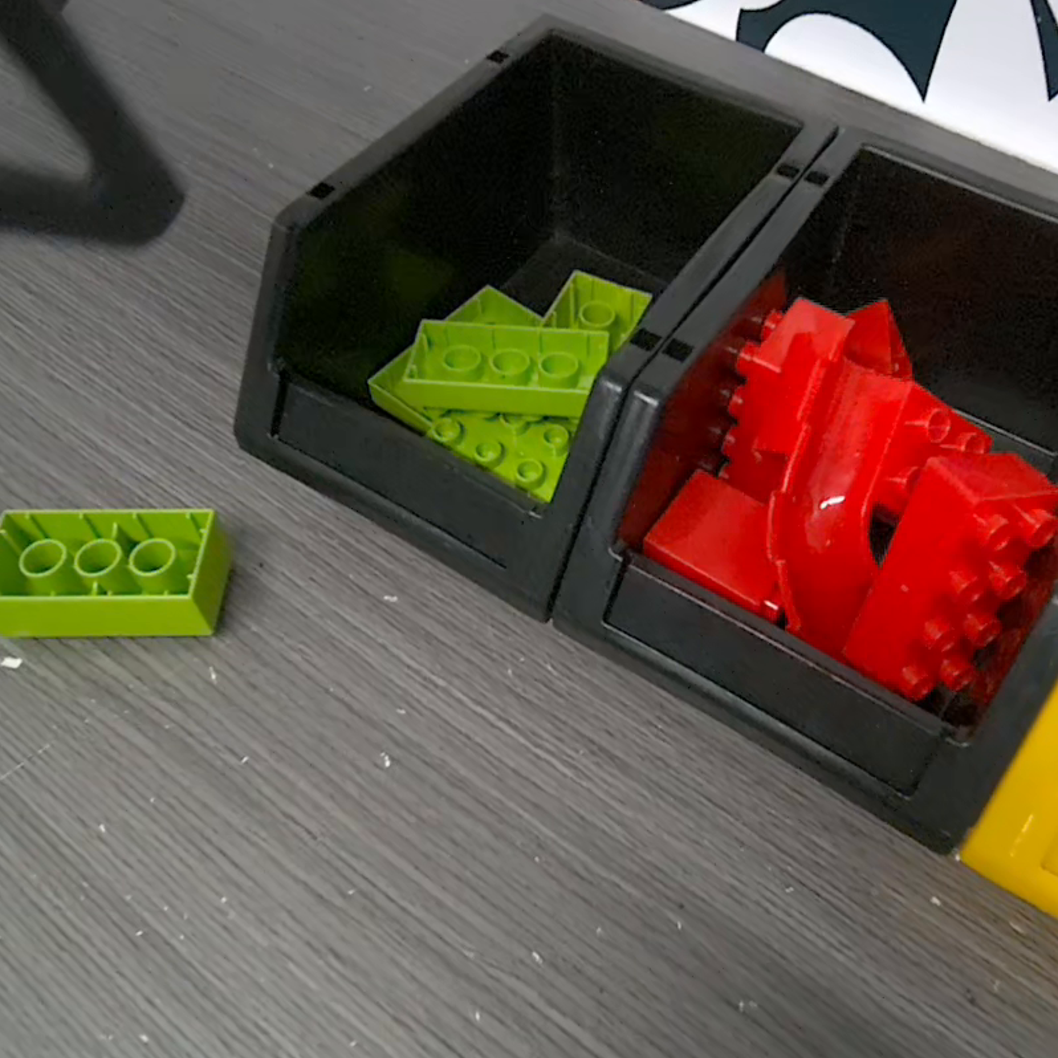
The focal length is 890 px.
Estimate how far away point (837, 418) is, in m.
0.240
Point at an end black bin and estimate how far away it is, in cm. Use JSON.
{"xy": [591, 162], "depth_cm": 35.3}
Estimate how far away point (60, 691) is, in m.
0.270
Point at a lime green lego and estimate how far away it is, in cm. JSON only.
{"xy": [88, 570], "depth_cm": 27.1}
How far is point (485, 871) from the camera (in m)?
0.243
